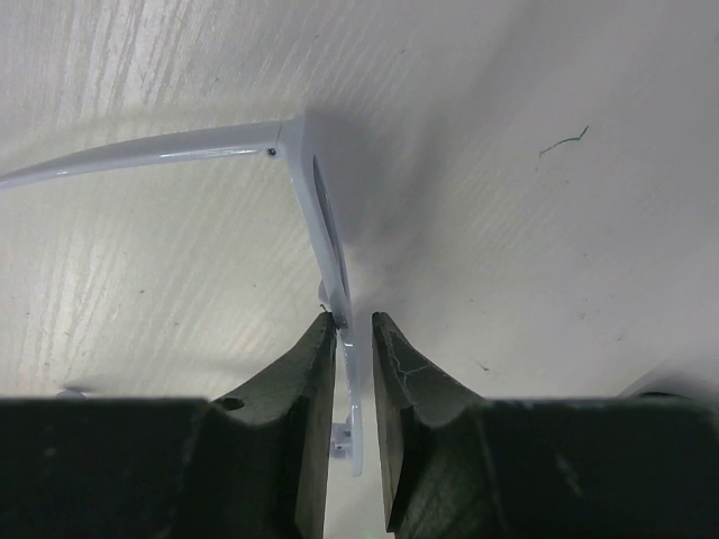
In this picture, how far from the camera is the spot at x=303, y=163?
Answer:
14.4 centimeters
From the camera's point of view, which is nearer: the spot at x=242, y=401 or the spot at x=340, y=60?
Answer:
The spot at x=242, y=401
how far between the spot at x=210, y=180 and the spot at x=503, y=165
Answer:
10.3 centimeters
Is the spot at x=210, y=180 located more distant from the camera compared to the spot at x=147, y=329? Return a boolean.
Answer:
False
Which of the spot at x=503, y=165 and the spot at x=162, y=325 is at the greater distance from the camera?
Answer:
The spot at x=162, y=325
